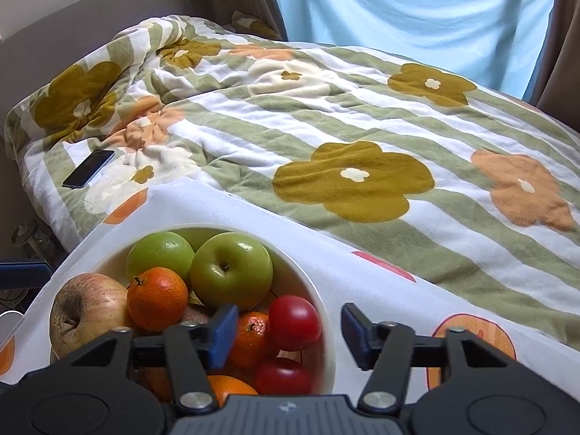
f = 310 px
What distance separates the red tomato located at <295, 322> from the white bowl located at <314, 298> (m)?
~0.025 m
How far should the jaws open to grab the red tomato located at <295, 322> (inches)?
~1.2 in
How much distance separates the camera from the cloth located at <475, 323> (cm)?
~20.4 cm
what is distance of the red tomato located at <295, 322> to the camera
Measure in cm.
~16.8 cm
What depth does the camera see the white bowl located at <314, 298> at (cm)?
~18.9 cm
